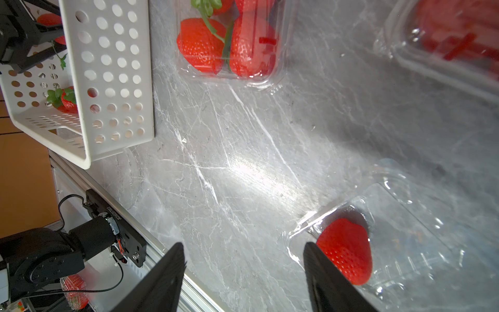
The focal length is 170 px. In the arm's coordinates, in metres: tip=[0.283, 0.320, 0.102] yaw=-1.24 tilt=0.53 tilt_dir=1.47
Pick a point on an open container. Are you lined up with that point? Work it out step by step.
Open container: pixel (404, 243)
Going straight down, the gripper lands at: (288, 187)
Gap right in the picture ≈ 0.092 m
Gap up in the picture ≈ -0.023 m
Picture right, in the arm's axes = (cos(yaw), sin(yaw)) = (cos(-1.24), sin(-1.24)) = (0.325, -0.946)
Picture up, in the arm's axes = (-sin(yaw), cos(yaw)) = (0.946, 0.325)
Move = gap right × picture right + gap up × picture up = 0.092 × (0.325, -0.946) + (-0.023) × (0.946, 0.325) = (0.008, -0.095) m
New position = tip + move = (0.283, 0.320) + (0.008, -0.095) = (0.291, 0.225) m
Distance to move = √(0.008² + (-0.095)²) = 0.095 m
Lined up (within 0.02 m)? 0.095 ≥ 0.02, so no
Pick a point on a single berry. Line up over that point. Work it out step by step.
Single berry: pixel (345, 251)
Going straight down, the gripper lands at: (288, 187)
Gap right in the picture ≈ 0.051 m
Gap up in the picture ≈ -0.023 m
Picture right, in the arm's axes = (cos(yaw), sin(yaw)) = (cos(-1.24), sin(-1.24)) = (0.325, -0.946)
Picture up, in the arm's axes = (-sin(yaw), cos(yaw)) = (0.946, 0.325)
Move = gap right × picture right + gap up × picture up = 0.051 × (0.325, -0.946) + (-0.023) × (0.946, 0.325) = (-0.005, -0.056) m
New position = tip + move = (0.283, 0.320) + (-0.005, -0.056) = (0.278, 0.264) m
Distance to move = √((-0.005)² + (-0.056)²) = 0.056 m
Lined up to begin with (within 0.02 m)? 0.056 ≥ 0.02, so no
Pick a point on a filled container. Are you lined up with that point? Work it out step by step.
Filled container: pixel (230, 45)
Going straight down, the gripper lands at: (288, 187)
Gap right in the picture ≈ -0.039 m
Gap up in the picture ≈ 0.111 m
Picture right, in the arm's axes = (cos(yaw), sin(yaw)) = (cos(-1.24), sin(-1.24)) = (0.325, -0.946)
Picture up, in the arm's axes = (-sin(yaw), cos(yaw)) = (0.946, 0.325)
Move = gap right × picture right + gap up × picture up = -0.039 × (0.325, -0.946) + 0.111 × (0.946, 0.325) = (0.092, 0.073) m
New position = tip + move = (0.283, 0.320) + (0.092, 0.073) = (0.375, 0.393) m
Distance to move = √(0.092² + 0.073²) = 0.117 m
Lined up (within 0.02 m)? 0.117 ≥ 0.02, so no
